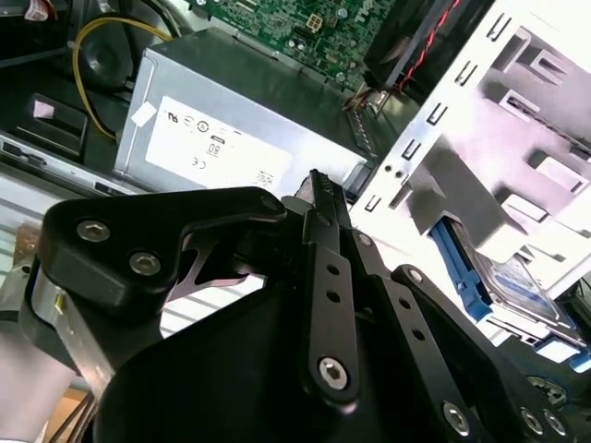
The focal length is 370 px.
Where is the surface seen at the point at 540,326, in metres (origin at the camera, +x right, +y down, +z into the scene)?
(0.192, 0.084, 0.282)

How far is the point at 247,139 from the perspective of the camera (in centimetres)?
20.9

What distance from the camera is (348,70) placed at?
318 millimetres

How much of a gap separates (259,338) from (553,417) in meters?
0.07

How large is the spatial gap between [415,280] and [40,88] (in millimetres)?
331

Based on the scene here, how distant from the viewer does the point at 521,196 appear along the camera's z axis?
382 millimetres

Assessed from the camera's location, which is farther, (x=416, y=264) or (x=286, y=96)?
(x=416, y=264)

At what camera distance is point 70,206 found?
0.266 ft

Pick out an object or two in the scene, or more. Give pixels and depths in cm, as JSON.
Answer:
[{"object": "disk", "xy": [512, 278], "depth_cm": 32.1}]

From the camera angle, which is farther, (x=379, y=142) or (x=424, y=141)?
(x=379, y=142)

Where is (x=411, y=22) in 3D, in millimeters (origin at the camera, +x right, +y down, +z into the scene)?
(65, -110, 203)

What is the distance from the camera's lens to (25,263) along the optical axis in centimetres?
42.6

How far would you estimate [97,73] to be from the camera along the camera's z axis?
334 millimetres

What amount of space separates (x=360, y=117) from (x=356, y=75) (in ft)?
0.19

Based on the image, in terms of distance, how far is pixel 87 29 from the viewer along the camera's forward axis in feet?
0.89

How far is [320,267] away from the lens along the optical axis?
0.313 feet

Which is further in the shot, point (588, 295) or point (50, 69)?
point (588, 295)

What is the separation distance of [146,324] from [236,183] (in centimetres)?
15.2
